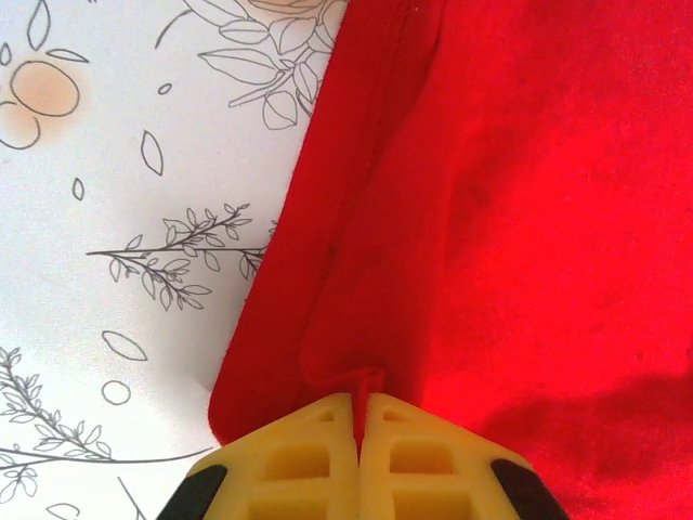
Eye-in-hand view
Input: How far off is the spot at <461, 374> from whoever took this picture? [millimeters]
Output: 116mm
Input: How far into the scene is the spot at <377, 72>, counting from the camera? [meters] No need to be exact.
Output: 0.11m
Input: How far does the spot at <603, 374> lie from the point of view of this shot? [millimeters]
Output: 127mm
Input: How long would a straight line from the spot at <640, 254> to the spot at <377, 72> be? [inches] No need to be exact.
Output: 4in
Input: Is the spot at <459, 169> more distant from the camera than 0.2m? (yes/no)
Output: no
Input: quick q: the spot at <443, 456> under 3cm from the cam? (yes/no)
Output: no
